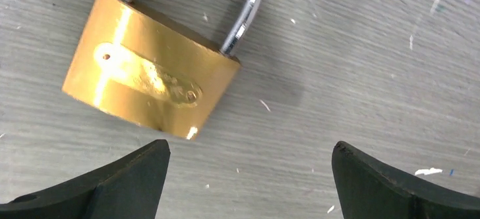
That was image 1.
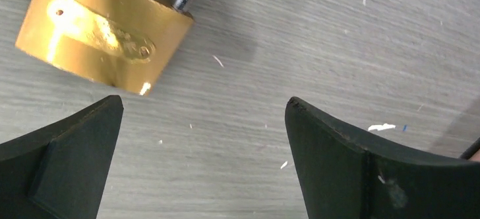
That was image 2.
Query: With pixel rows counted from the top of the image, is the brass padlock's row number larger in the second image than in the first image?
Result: no
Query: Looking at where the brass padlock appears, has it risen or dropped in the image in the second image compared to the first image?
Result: risen
